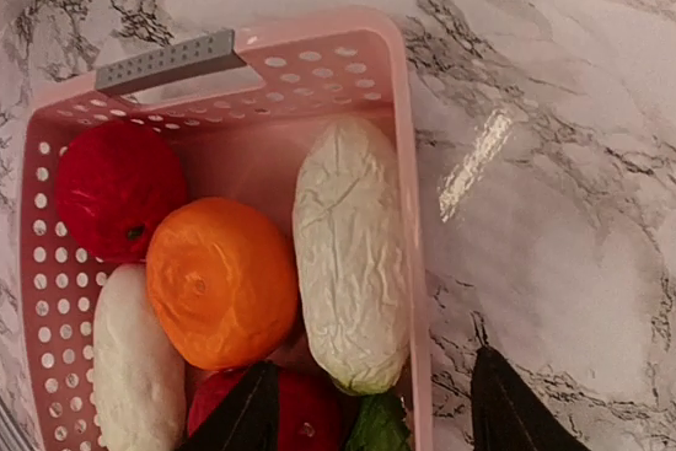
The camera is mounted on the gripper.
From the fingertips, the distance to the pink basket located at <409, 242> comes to 47 mm.
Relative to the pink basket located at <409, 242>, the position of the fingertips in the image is lower.
